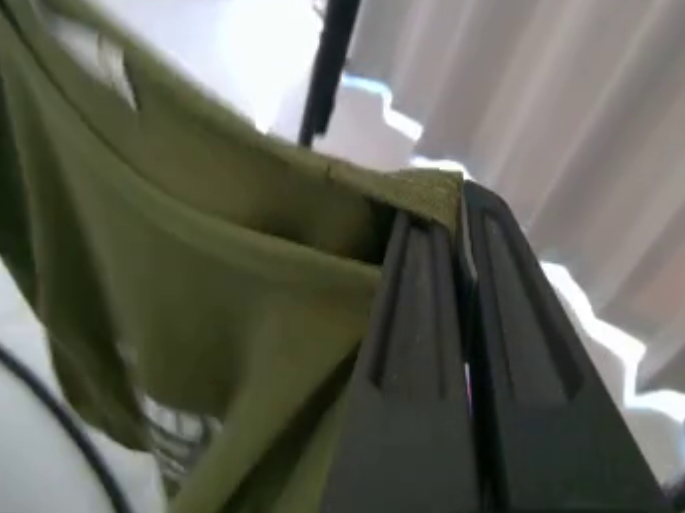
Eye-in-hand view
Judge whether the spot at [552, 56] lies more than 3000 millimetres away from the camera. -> No.
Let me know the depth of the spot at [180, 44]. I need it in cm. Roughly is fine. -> 189 centimetres.
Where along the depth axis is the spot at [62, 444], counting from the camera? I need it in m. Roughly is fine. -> 1.11 metres.
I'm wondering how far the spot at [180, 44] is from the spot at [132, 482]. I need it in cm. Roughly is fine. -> 127 centimetres.
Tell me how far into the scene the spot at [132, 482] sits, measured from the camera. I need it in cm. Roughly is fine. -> 109 centimetres.
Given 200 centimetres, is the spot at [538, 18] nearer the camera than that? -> Yes.
